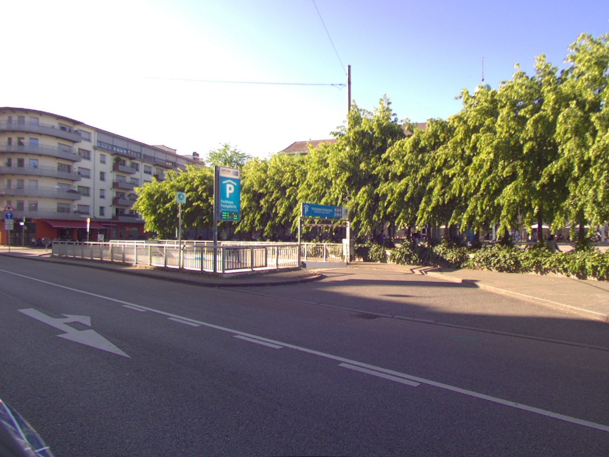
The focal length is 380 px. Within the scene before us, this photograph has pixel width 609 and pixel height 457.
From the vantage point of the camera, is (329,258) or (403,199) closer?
(403,199)

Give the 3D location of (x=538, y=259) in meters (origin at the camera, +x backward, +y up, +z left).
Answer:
(-13.15, -1.06, -8.20)

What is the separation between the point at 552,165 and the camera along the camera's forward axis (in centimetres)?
1203

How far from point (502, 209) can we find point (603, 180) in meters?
3.84

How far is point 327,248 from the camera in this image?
66.7ft

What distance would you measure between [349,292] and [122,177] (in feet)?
217

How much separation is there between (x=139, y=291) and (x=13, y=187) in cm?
5435

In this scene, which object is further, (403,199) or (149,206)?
(149,206)

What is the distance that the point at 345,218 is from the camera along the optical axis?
62.6 feet

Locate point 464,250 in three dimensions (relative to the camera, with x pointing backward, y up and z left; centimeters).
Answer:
(-1601, -90, -684)

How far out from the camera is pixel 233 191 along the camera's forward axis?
48.4 ft

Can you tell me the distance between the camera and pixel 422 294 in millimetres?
10234

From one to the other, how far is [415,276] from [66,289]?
11.6 metres

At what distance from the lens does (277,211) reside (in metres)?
27.1

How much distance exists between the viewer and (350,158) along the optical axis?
20.5 m

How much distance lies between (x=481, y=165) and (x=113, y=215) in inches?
2530

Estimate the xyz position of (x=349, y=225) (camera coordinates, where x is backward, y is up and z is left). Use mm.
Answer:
(-21122, 186, -2512)

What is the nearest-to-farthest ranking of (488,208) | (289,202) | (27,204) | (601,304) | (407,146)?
1. (601,304)
2. (488,208)
3. (407,146)
4. (289,202)
5. (27,204)

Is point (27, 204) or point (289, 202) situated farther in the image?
point (27, 204)

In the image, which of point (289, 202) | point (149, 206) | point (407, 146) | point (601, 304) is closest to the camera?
point (601, 304)

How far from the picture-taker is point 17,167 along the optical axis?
52.7 meters

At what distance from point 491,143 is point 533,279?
4684 mm

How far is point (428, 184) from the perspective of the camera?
16563 mm
